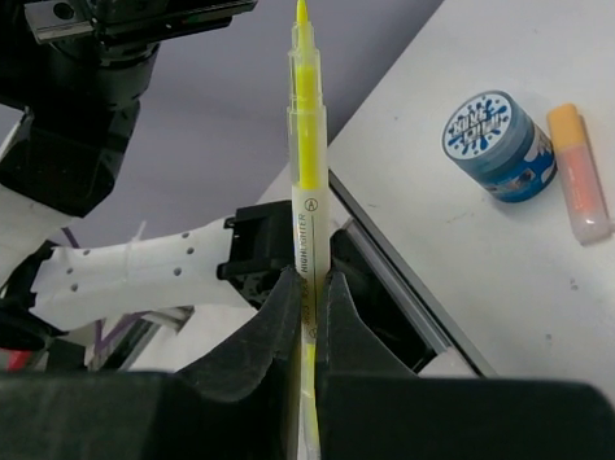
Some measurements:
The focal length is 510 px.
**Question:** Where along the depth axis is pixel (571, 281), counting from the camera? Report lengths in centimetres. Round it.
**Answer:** 34

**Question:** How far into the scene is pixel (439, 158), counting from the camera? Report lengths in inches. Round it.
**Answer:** 20

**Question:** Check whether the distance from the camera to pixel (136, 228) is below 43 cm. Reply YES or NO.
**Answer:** NO

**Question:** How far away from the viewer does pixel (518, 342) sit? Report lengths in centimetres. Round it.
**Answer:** 36

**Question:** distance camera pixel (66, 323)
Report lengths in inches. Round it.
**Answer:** 18

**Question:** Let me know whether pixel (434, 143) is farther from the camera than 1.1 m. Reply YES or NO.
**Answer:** NO

